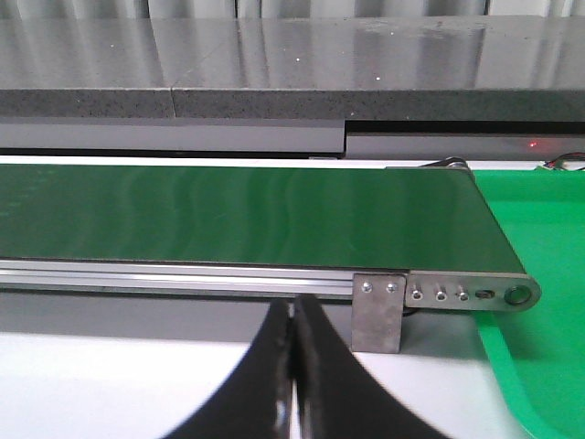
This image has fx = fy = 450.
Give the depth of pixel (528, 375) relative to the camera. ~299 mm
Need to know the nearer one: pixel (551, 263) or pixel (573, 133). Pixel (551, 263)
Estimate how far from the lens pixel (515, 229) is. ~447 mm
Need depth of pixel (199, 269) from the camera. ~301 mm
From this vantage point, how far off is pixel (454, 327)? ~340 mm
